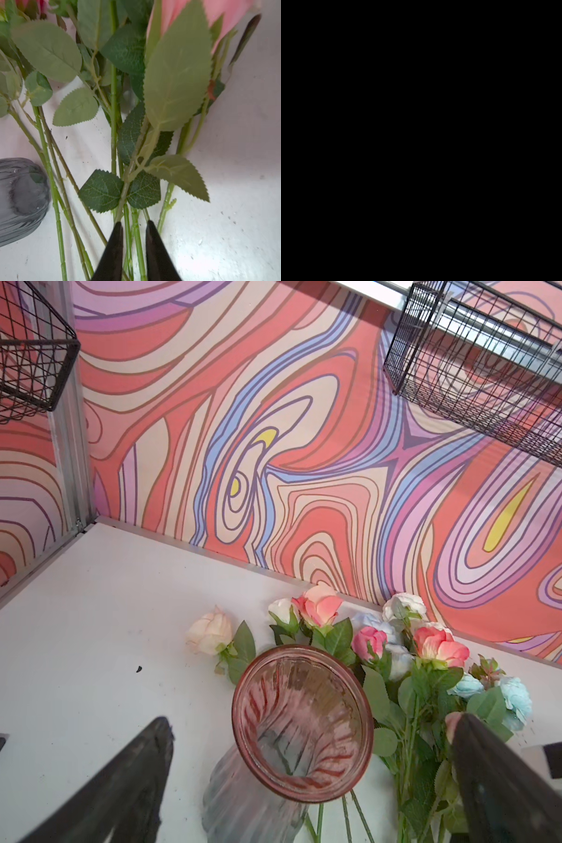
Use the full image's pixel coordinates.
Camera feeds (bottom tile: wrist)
To line the gripper up with the pink vase at (241, 806) in its own frame, it must move 20 centimeters down.
To center on the pink vase at (241, 806), the arm must translate left.
